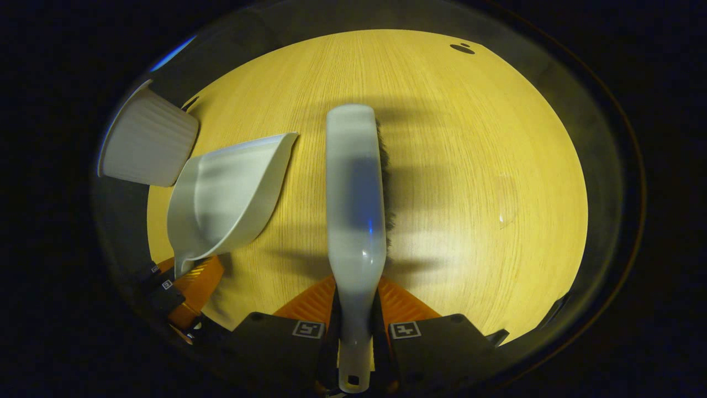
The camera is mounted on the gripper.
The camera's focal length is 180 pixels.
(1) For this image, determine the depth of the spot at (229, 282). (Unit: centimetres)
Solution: about 15.2 centimetres
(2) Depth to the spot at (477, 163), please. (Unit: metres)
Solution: about 0.124 metres
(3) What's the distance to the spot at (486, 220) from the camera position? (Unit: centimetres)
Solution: about 11.8 centimetres
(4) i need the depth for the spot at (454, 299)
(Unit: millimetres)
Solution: about 116 millimetres
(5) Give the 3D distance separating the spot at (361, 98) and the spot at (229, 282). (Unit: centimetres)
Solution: about 27.7 centimetres
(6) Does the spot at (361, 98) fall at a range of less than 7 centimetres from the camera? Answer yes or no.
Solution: no
